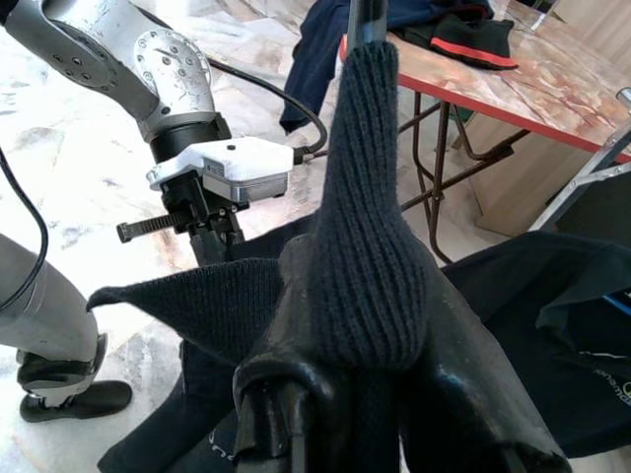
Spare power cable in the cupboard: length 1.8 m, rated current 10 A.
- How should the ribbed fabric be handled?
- Pinch it gently, without overstretching
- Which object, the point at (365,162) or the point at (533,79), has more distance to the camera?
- the point at (533,79)
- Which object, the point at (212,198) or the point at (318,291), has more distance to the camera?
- the point at (212,198)
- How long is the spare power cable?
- The spare power cable is 1.8 m long.
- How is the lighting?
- Bright, with washed-out areas on the floor
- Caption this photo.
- A robot arm works with dark clothing near a red-edged folding table.
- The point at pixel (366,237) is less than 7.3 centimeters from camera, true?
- yes
